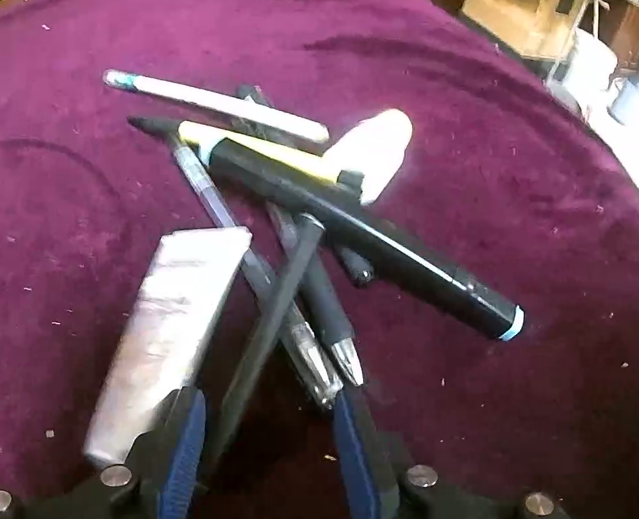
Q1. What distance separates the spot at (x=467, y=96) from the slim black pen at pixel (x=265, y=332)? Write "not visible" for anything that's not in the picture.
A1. 9 inches

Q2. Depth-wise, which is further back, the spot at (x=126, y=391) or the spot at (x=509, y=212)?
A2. the spot at (x=509, y=212)

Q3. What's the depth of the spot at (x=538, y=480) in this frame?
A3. 5 inches

